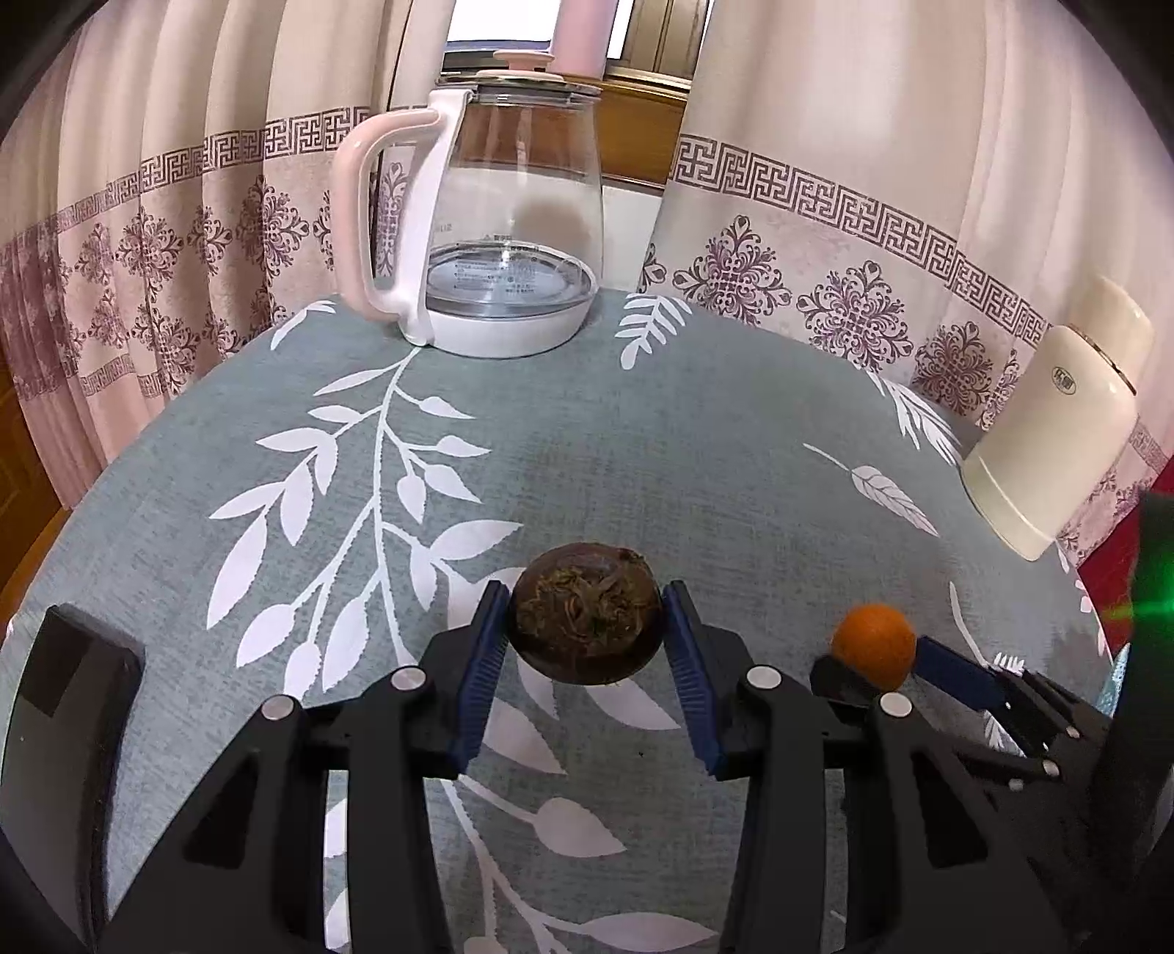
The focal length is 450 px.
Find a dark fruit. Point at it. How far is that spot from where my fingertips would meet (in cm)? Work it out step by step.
Where the fingertips would meet: at (581, 598), depth ≈ 13.1 cm
Dark fruit: at (587, 623), depth ≈ 10.6 cm
Ahead = object depth − fingertip depth = 10.6 − 13.1 = -2.5 cm
Right of the fingertips ≈ 0.1 cm
Down from the fingertips ≈ 0.0 cm
Straight-line distance = √(ahead² + right² + down²) = √((-2.5)² + 0.1² + 0.0²) = 2.5 cm
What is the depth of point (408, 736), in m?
0.06
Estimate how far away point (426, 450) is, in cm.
20.8
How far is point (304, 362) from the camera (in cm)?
23.9
